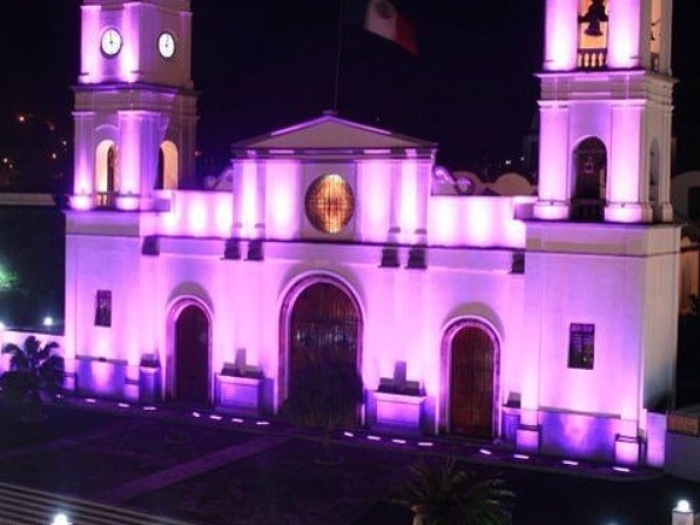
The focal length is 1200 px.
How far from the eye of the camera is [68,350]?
34.6 metres

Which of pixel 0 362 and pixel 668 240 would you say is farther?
pixel 0 362

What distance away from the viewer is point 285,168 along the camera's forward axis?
31185 mm

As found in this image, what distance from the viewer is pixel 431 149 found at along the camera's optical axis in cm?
2925

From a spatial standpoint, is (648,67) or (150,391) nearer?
(648,67)

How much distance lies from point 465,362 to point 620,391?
13.5 feet

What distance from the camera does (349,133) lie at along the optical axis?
30.1 metres

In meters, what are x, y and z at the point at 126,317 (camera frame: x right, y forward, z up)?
(-6.16, 33.47, -1.52)

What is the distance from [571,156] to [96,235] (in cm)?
1389

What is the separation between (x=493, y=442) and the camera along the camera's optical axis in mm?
28160

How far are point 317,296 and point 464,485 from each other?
13938mm

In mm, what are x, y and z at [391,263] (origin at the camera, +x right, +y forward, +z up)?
(1021, 29456, -28)

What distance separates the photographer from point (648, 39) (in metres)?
26.8

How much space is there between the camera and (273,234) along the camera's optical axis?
103ft

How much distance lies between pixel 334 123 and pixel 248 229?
382 cm

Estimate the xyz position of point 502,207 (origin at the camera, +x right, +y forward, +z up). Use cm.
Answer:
(362, 2852, 131)

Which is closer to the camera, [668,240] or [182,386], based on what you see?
[668,240]

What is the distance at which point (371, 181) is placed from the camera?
98.2 ft

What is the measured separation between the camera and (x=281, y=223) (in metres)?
31.4

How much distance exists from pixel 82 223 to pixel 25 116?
41.8 meters

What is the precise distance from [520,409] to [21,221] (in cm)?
2708
